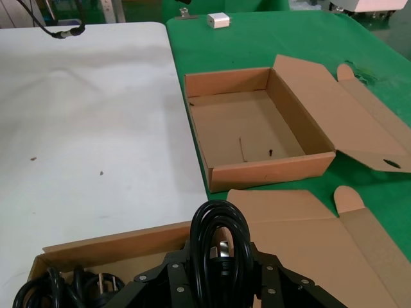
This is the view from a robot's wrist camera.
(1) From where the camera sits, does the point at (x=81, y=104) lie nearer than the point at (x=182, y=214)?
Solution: No
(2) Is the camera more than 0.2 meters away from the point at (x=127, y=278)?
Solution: Yes
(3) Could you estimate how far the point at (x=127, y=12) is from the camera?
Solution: 2.416 meters
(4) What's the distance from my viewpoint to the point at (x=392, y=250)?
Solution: 0.314 meters
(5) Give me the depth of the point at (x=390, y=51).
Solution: 0.675 meters
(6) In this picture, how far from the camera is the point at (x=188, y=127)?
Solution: 0.457 meters
